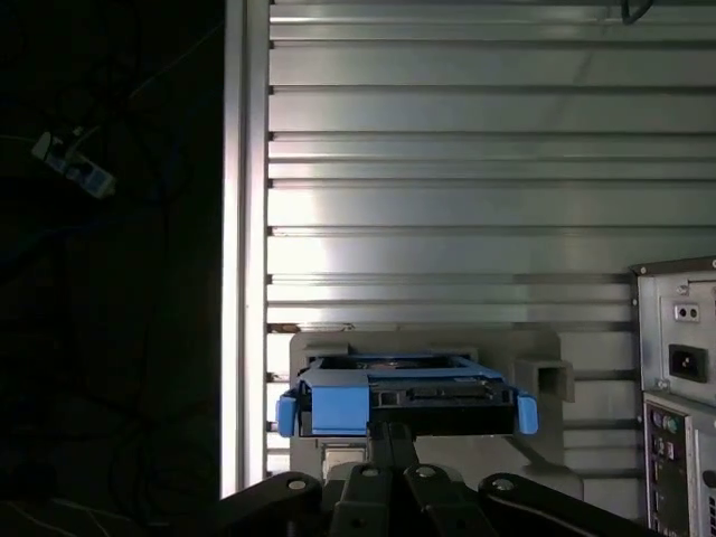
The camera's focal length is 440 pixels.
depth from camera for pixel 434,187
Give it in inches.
14.4 in
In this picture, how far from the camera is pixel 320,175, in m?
0.366 m
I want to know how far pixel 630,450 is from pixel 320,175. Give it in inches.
13.3 in
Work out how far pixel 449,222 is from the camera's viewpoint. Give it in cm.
36.5 cm
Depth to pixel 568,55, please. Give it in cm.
37.2 cm
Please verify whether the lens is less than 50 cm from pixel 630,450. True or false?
true
